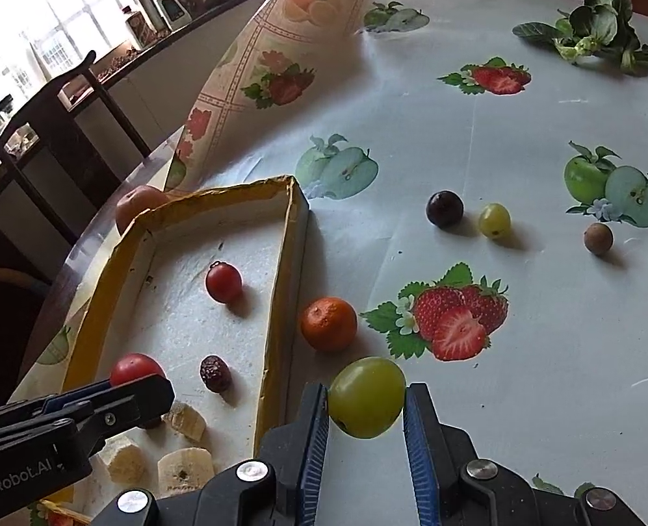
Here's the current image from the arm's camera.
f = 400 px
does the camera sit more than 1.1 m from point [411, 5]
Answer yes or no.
No
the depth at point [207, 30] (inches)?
~47.8 in
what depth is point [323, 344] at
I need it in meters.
~0.246 m
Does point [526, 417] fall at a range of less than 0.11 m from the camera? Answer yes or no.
No
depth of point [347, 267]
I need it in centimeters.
~30.5 cm
